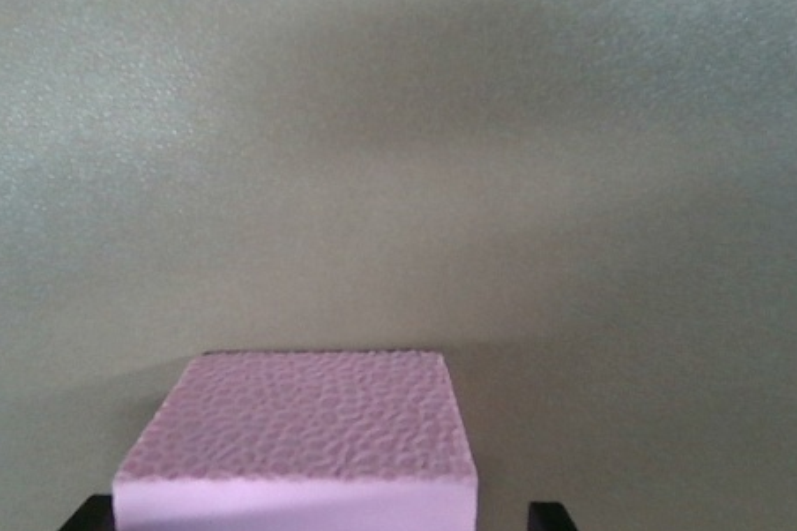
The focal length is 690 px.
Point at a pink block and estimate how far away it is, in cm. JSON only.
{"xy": [297, 487], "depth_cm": 11.0}
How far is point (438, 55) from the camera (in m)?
0.151
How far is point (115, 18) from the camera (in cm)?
14.9
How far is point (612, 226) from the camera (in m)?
0.160
